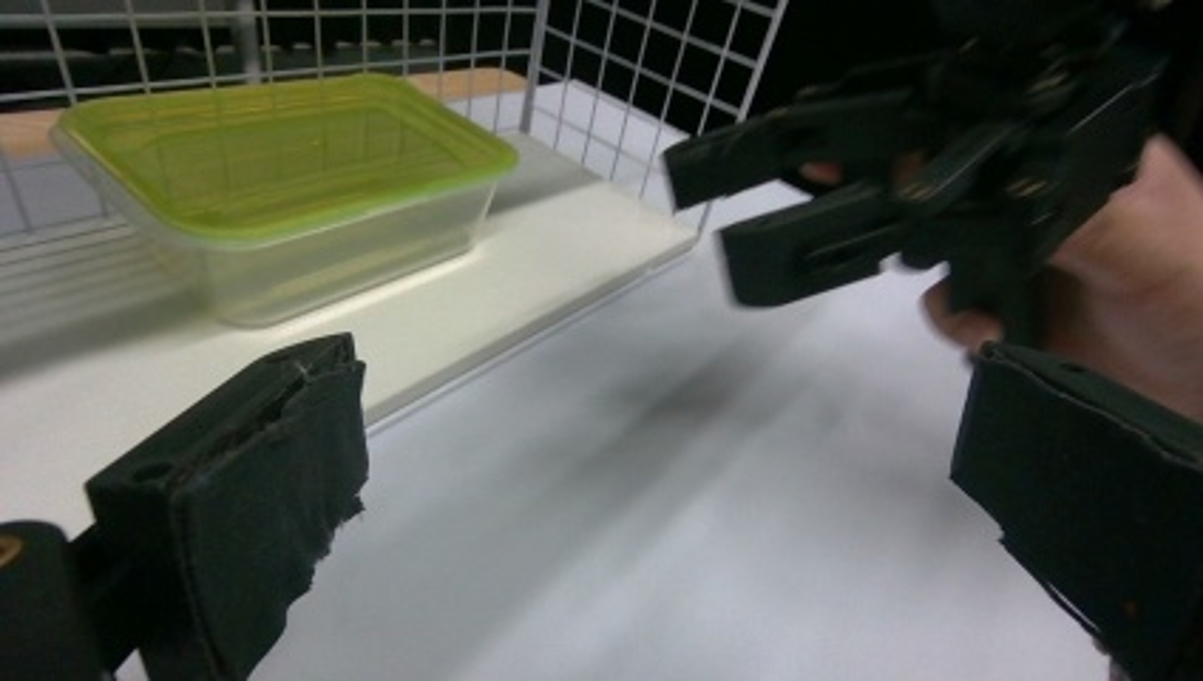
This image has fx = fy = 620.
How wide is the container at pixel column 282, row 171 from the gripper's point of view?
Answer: 0.132m
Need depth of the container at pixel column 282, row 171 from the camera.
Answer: Roughly 0.308m from the viewpoint.
